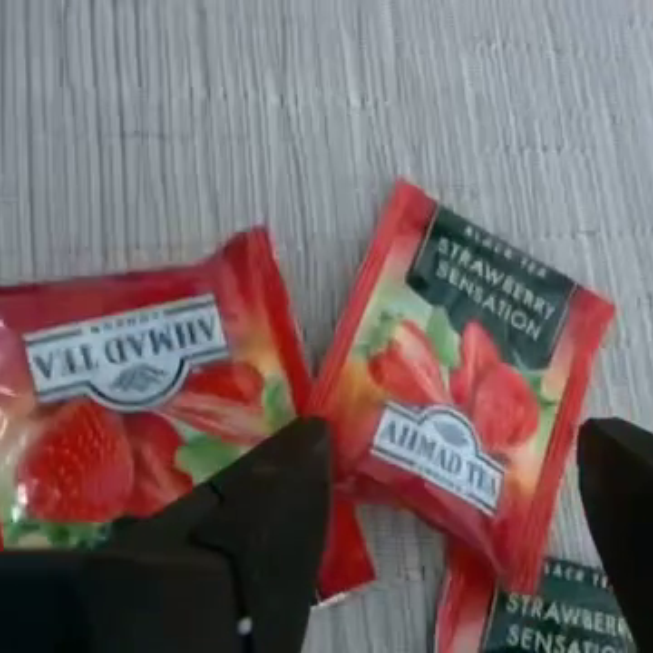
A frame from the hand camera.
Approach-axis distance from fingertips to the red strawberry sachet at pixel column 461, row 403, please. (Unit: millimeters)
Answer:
19
